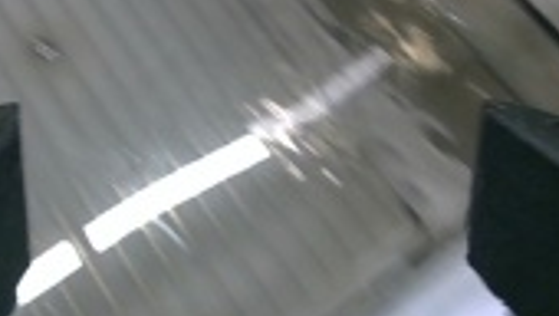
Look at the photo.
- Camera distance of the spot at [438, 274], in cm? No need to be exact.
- Estimated at 24 cm.
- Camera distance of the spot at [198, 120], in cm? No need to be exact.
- Estimated at 24 cm.
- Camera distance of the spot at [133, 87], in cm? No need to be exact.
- Estimated at 24 cm.
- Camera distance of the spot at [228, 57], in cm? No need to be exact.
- Estimated at 26 cm.
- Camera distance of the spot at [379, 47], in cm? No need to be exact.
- Estimated at 27 cm.
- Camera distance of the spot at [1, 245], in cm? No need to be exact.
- Estimated at 9 cm.
